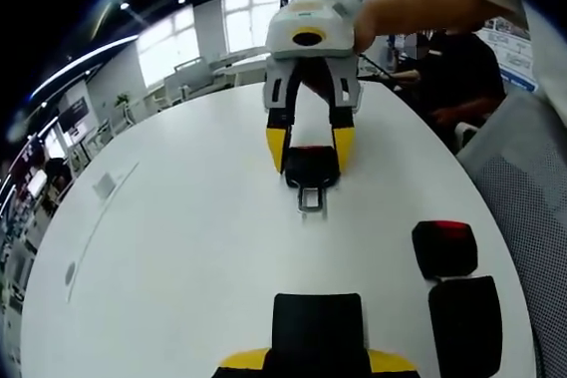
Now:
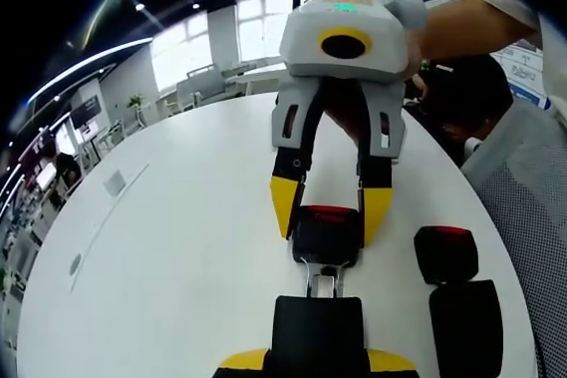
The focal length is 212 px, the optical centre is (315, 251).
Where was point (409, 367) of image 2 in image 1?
[409, 368]
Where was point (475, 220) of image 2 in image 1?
[473, 212]
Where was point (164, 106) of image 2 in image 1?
[152, 101]
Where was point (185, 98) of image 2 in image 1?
[173, 92]
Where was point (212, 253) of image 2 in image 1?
[206, 253]
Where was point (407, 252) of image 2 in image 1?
[404, 246]
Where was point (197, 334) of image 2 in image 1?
[196, 337]
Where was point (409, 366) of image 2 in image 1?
[409, 367]
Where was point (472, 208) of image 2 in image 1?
[469, 198]
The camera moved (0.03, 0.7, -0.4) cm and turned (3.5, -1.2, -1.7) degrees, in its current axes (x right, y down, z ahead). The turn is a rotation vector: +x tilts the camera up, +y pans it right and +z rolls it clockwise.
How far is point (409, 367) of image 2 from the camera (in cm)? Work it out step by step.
Same point in image 1: (409, 368)
Lens distortion: too large to triangulate
Depth by eye ≈ 8.1 cm
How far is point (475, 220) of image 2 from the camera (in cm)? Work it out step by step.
Same point in image 1: (473, 212)
Lens distortion: too large to triangulate
Depth by eye ≈ 19.7 cm
